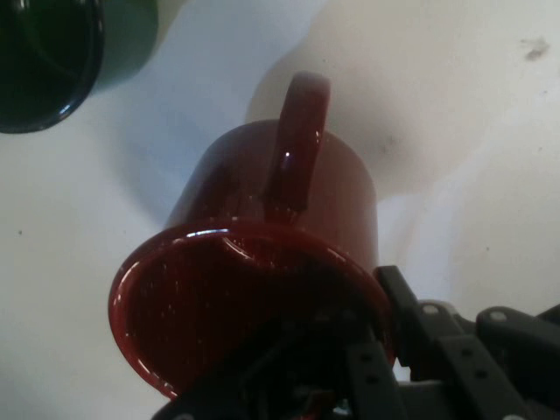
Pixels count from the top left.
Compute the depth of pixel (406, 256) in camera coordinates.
~29.4 cm.
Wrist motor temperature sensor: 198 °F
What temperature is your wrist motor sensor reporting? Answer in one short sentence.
My wrist motor sensor is reporting 198 °F.
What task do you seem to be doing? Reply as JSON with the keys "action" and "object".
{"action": "grasping or moving", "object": "red mug"}
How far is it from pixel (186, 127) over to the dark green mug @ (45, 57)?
~8.1 cm.
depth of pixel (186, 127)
~28.4 cm.
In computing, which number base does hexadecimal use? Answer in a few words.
Base 16
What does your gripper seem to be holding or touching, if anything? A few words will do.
The rim of a red mug
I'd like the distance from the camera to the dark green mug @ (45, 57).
~28.0 cm.
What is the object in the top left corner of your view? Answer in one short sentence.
It is a dark green mug, only partly in view.
